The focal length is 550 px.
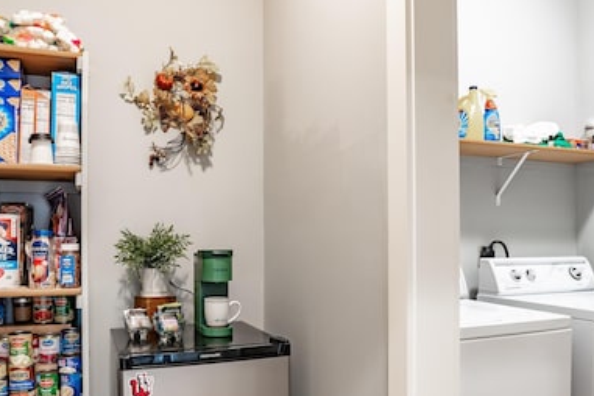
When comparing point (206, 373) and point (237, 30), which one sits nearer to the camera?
point (206, 373)

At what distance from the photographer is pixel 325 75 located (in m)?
1.87

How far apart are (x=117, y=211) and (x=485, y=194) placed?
1.77 metres

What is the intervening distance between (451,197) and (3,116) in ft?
4.72

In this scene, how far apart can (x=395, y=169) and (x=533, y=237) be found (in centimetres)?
182

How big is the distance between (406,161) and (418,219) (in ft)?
0.48

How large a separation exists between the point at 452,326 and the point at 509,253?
159 cm

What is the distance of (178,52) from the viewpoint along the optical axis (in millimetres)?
2363

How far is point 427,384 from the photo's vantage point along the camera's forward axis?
1.34m

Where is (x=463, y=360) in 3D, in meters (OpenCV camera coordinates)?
(0.53, 0.51, 1.70)

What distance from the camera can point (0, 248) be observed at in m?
1.75

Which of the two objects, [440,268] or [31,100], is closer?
[440,268]

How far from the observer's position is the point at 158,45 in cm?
234

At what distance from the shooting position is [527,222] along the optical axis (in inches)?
114

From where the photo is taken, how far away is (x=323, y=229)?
1.84 metres

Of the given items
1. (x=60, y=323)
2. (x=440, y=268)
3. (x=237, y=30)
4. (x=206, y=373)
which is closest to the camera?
(x=440, y=268)

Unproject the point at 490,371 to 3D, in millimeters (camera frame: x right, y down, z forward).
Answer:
(625, 562, 1739)

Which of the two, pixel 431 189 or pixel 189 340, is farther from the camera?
pixel 189 340

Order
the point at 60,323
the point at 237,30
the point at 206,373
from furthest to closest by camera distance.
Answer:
1. the point at 237,30
2. the point at 60,323
3. the point at 206,373

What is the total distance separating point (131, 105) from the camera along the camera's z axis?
229 centimetres

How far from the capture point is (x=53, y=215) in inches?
79.0

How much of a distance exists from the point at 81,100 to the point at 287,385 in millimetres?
1157

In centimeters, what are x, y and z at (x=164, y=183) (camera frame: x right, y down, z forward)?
(-55, -6, 231)
